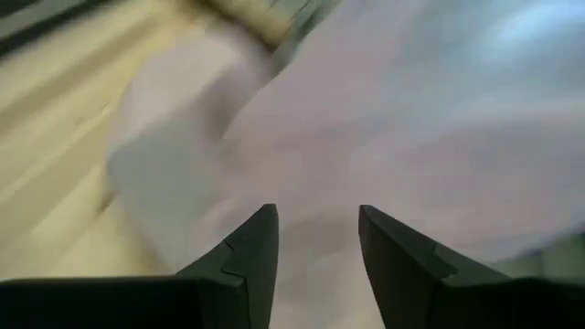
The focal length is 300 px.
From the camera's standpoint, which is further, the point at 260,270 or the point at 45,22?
the point at 45,22

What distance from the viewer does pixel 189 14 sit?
62.1 cm

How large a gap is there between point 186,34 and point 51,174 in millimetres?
364

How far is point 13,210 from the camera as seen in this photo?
1.099 feet

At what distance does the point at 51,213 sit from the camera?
0.350 m

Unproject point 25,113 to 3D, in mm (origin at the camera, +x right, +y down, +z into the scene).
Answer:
(-354, -71, 385)

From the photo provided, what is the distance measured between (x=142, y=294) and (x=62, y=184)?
1.422ft

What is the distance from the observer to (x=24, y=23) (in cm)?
43.7

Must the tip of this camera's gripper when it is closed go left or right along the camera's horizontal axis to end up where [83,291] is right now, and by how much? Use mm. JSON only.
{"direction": "left", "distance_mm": 35}

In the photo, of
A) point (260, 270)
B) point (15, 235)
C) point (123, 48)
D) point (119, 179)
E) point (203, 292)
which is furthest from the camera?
point (123, 48)

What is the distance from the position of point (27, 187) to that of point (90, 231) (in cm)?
8.8

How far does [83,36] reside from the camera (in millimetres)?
477

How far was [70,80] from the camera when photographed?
0.433 metres

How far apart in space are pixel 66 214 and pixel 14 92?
0.185 meters

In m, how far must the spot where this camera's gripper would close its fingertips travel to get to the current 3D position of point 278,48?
0.654

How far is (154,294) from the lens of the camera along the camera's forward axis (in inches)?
1.35

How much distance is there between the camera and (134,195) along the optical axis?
1.313 feet

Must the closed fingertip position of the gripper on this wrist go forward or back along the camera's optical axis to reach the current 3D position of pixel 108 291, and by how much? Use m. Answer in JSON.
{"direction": "back", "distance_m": 0.076}

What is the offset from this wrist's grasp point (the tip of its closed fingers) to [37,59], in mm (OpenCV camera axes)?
(-382, -175, 314)

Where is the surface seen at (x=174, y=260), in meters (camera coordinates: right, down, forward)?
(-0.154, 0.119, 0.376)

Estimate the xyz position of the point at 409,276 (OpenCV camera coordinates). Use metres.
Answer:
(0.027, 0.026, 0.070)

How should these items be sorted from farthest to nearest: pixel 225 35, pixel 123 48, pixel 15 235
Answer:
1. pixel 225 35
2. pixel 123 48
3. pixel 15 235

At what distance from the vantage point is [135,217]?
39.1cm

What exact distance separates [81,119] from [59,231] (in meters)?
0.162

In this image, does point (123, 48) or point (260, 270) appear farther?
point (123, 48)

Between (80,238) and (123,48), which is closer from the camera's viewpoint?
(80,238)
